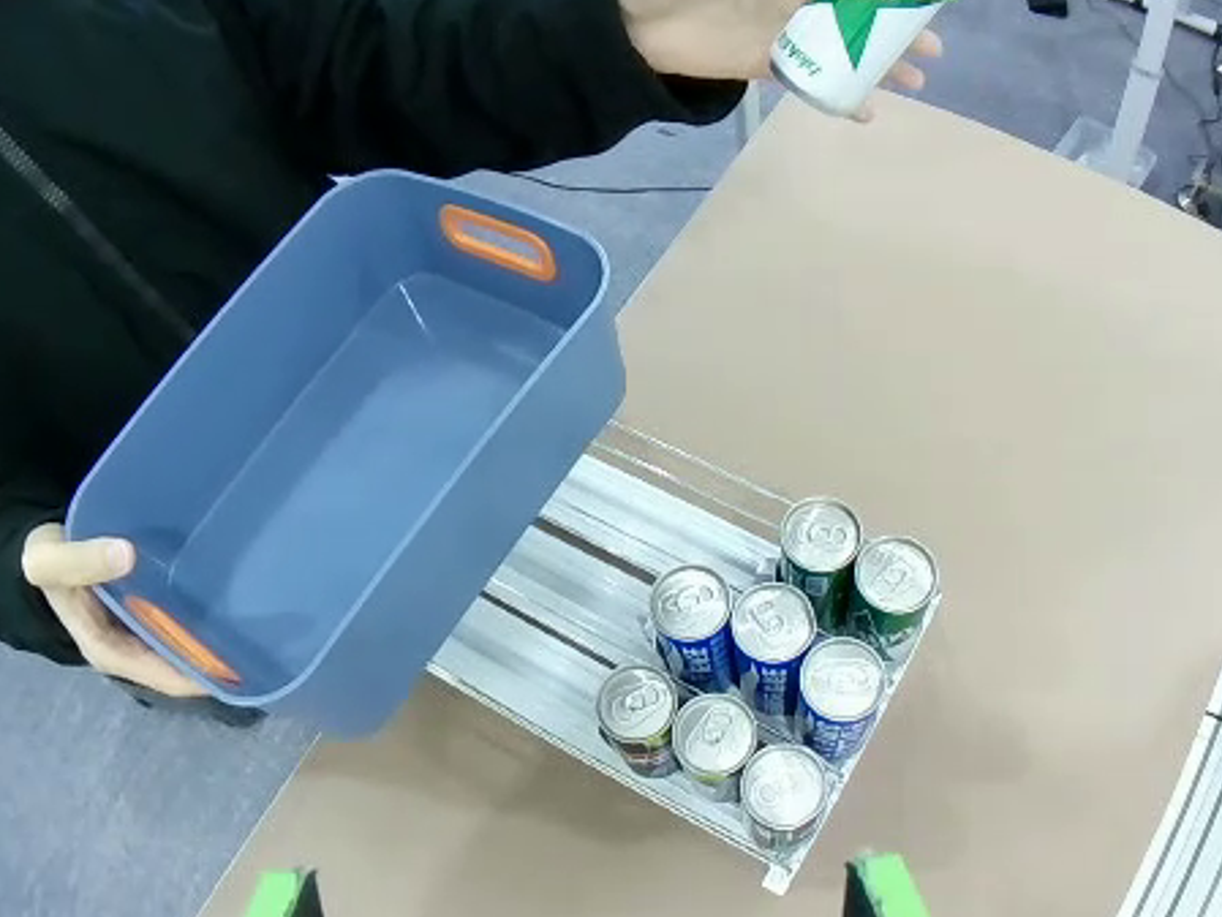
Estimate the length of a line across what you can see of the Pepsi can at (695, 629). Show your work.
True size ≈ 4.3 cm
Edge pixels: (657, 631), (728, 628)
Apparent size = √((728 − 657)² + (631 − 628)²) = 71 px
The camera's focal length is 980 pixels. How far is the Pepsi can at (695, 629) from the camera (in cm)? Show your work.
Distance = focal length × true size ÷ apparent size = 980 × 4.3 ÷ 71 = 59.4 cm
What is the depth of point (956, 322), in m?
0.799
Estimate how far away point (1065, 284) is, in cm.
79.6
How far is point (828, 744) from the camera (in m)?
0.621
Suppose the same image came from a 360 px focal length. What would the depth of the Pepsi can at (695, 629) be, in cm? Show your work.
Distance = focal length × true size ÷ apparent size = 360 × 4.3 ÷ 71 = 21.8 cm
